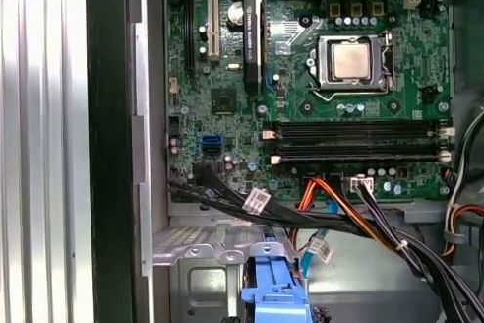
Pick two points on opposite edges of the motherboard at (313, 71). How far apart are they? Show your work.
True size: about 24.5 cm
Edges: (167, 71), (449, 71)
Apparent size = 449 - 167 = 282 px
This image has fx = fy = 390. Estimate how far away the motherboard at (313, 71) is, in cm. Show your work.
Depth = focal length * true size / apparent size = 390 * 24.5 / 282 = 33.9 cm
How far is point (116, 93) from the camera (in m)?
0.18
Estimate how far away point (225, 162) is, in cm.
33.5
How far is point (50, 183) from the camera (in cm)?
35.6
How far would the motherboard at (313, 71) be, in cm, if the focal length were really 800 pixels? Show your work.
Depth = focal length * true size / apparent size = 800 * 24.5 / 282 = 69.5 cm
